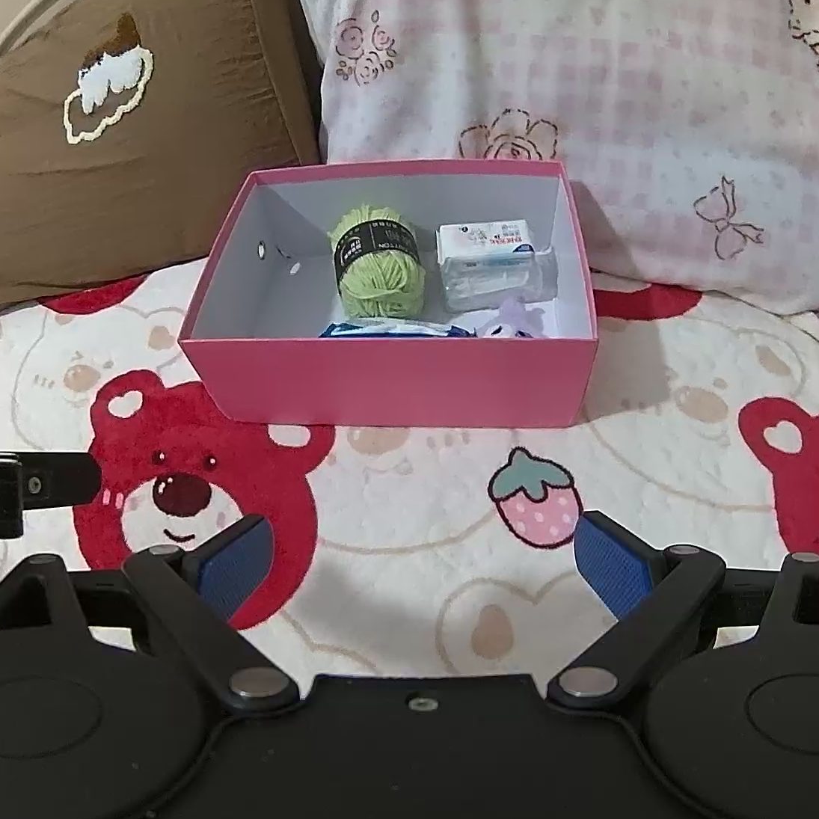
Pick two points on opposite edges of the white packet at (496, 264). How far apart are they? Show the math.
True size: about 7.2 cm
Edge pixels: (491, 222), (501, 301)
Apparent size = sqrt((501 - 491)^2 + (301 - 222)^2) = 80 px
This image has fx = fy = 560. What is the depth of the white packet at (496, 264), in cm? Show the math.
Depth = focal length * true size / apparent size = 560 * 7.2 / 80 = 50.4 cm
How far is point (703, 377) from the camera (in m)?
0.435
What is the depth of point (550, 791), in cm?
4.2
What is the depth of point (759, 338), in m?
0.452
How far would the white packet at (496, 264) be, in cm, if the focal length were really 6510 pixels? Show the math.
Depth = focal length * true size / apparent size = 6510 * 7.2 / 80 = 585.9 cm
